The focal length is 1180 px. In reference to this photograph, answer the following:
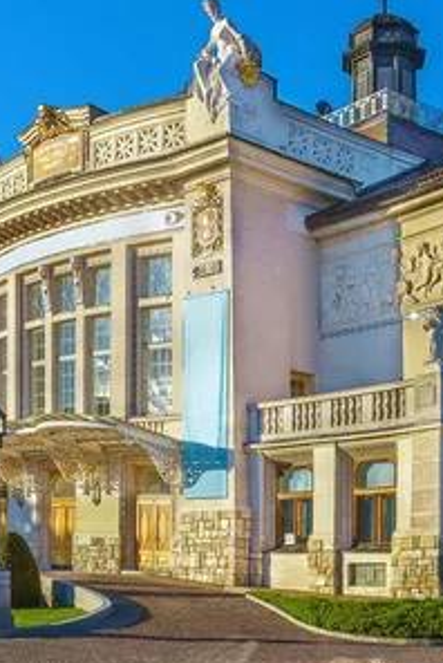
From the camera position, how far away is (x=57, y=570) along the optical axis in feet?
106

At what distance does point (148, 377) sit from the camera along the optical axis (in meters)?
30.2

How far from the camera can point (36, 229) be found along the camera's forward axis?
33.3 m

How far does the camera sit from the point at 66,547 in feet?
107

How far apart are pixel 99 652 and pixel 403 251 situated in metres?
13.5

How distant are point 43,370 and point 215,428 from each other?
7.68 metres

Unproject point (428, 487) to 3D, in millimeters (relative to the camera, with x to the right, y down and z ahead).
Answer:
(3839, 2865, 22197)

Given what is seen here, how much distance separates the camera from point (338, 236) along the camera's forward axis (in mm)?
28951

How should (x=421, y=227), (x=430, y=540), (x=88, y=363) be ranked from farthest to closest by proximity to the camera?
(x=88, y=363), (x=421, y=227), (x=430, y=540)

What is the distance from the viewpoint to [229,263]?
27.5 m

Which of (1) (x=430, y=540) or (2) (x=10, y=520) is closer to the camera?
(1) (x=430, y=540)

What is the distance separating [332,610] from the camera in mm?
19863

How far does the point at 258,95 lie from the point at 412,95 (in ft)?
56.8

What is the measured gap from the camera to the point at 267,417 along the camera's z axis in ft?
88.8

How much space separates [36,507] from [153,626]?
13.6 metres

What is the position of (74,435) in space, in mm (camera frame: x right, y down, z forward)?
(-3500, 2460, 29013)

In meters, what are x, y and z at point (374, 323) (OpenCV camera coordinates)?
(3.63, -0.19, 28.06)

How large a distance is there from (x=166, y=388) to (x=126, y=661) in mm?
14294

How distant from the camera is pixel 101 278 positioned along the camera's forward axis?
31.4 metres

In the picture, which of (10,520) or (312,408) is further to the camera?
(10,520)

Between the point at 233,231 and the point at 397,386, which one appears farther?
the point at 233,231

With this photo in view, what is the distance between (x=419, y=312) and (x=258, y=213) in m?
4.55

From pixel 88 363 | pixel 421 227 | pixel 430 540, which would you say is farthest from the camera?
pixel 88 363
